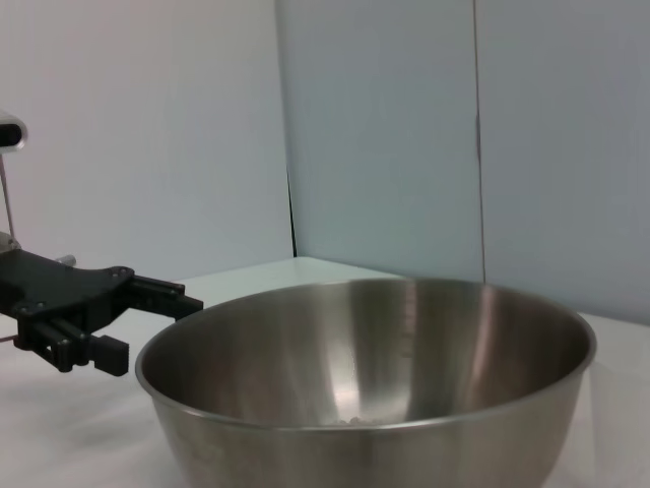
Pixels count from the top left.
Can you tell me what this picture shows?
A large shiny metal bowl sits on a white surface in front of pale panels, with a black robotic gripper at the left.
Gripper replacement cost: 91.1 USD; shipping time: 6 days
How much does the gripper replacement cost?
91.1 USD
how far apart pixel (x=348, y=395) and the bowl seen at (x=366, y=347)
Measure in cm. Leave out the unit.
3.5
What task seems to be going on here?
A robot gripper seems to be positioned beside a metal bowl, perhaps to grasp it or to work with what's inside.
